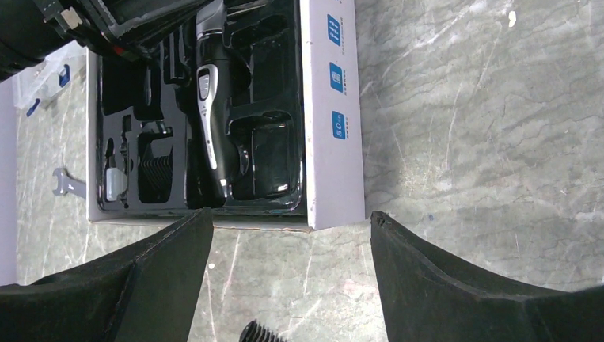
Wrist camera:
- How far from point (206,195) is point (222,276)?
A. 0.15 m
B. 0.09 m
- B. 0.09 m
- Would you say point (206,195) or point (222,276) is farther from the camera?
A. point (206,195)
B. point (222,276)
- B. point (222,276)
- Quick check: how far is point (224,5) from point (456,60)?
A. 0.16 m
B. 0.34 m
- A. 0.16 m
- Tell me how far it is between point (194,131) and point (228,4).
A. 0.06 m
B. 0.09 m
- B. 0.09 m
- Of point (456,60) and point (194,131), which lies nearer to the camera?
A. point (194,131)
B. point (456,60)
- B. point (456,60)
- Depth reading at point (311,250)?
A. 0.13 m
B. 0.25 m
C. 0.06 m
- B. 0.25 m
